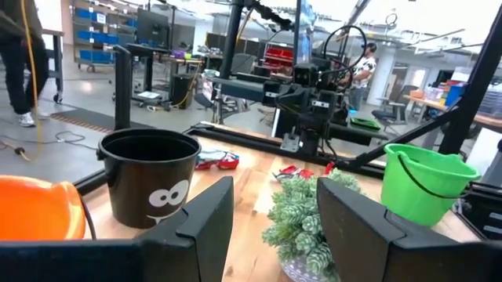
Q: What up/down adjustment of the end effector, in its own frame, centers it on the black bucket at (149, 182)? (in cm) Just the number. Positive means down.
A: +10.9
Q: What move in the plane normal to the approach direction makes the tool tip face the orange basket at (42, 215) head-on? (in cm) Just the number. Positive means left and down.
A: [+18.5, +7.2]
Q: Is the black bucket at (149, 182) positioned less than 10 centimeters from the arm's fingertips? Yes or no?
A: no
